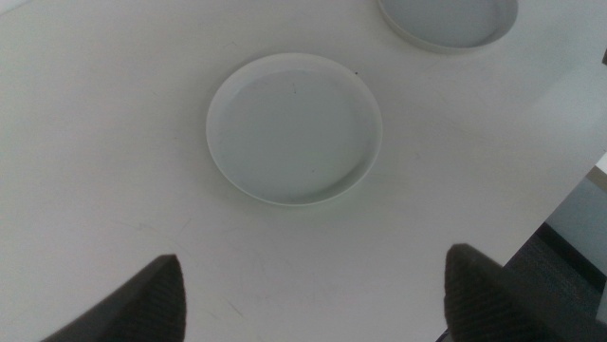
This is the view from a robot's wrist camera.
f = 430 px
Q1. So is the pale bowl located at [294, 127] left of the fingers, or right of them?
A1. Measured against the claw, the pale bowl located at [294, 127] lies left.

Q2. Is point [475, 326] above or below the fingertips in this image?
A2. In the image, point [475, 326] is below the fingertips.

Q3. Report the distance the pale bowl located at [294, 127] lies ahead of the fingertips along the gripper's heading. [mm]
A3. The forward distance from the fingertips along the gripper's pointing direction to the pale bowl located at [294, 127] is 358 mm.

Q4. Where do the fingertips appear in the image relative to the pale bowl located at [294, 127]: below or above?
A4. The fingertips appear below the pale bowl located at [294, 127] in the image.

